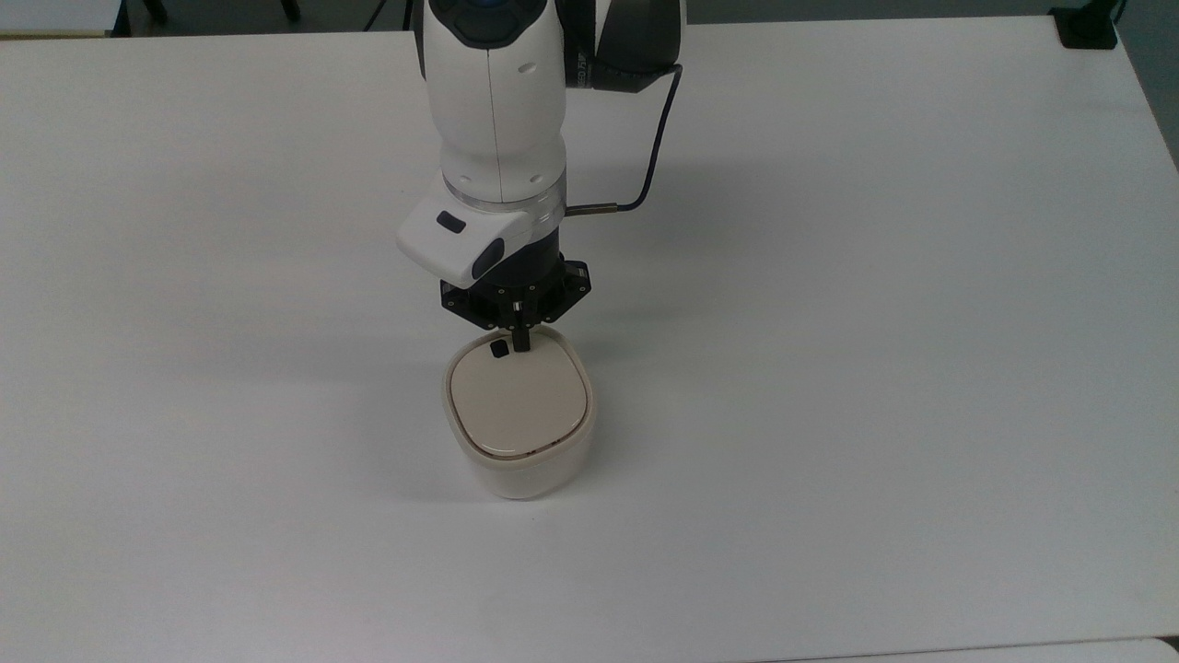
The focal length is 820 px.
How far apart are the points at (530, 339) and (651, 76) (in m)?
0.275
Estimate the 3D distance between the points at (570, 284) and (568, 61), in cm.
20.0
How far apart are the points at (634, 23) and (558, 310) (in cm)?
25.9
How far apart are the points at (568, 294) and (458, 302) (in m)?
0.093
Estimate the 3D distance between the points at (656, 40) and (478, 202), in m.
0.161
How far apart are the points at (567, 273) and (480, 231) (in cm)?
14.3
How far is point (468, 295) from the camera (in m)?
0.688
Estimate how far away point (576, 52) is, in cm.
55.2
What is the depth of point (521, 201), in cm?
55.3
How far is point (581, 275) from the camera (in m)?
0.694
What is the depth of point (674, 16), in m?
0.552
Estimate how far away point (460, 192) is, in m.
0.556
